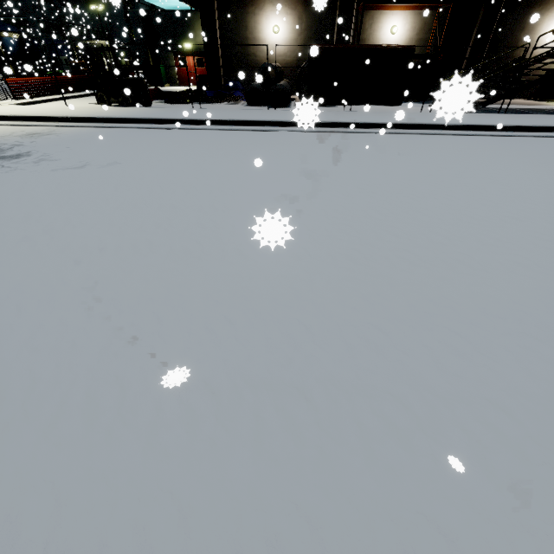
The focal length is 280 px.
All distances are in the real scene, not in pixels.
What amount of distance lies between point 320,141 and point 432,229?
556 centimetres

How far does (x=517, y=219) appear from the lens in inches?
159

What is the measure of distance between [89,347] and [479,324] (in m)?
3.25

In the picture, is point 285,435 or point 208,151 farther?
point 208,151

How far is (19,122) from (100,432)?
43.3ft

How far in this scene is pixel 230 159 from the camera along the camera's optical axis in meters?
6.51

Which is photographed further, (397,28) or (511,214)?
(397,28)

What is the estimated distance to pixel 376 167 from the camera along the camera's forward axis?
6102 millimetres

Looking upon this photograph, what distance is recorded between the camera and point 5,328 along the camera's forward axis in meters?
2.32

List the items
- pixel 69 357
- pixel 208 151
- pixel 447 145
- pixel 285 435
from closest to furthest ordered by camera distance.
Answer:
pixel 285 435 < pixel 69 357 < pixel 208 151 < pixel 447 145

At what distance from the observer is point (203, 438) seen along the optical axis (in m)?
1.66

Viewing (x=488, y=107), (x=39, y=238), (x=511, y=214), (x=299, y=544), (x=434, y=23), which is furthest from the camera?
(x=434, y=23)

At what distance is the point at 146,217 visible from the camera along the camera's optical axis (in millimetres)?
4008

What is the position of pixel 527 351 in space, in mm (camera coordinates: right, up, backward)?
(1972, -589, -2180)

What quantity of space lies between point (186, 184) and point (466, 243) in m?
4.54

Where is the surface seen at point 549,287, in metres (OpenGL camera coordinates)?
(2.76, -0.11, -2.81)

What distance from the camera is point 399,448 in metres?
1.61

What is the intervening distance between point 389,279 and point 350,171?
12.1ft

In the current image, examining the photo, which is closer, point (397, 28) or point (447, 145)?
point (447, 145)

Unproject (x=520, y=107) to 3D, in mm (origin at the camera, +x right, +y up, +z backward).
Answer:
(12618, 8763, -14344)

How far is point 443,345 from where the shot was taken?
2219 millimetres

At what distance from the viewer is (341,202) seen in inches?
177

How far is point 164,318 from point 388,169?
5627mm
